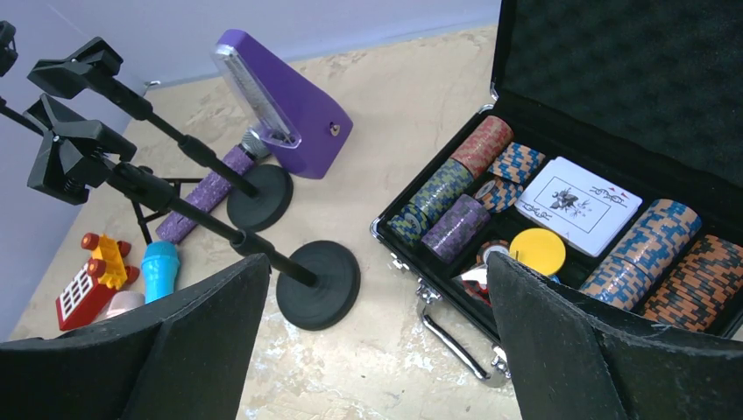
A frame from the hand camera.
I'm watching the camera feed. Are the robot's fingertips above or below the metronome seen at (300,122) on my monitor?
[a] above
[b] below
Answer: [b] below
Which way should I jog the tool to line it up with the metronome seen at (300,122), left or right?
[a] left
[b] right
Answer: [a] left
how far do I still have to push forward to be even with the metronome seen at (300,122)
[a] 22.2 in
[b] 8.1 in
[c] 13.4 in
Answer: [c] 13.4 in
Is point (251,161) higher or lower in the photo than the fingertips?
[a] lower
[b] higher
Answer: [b] higher
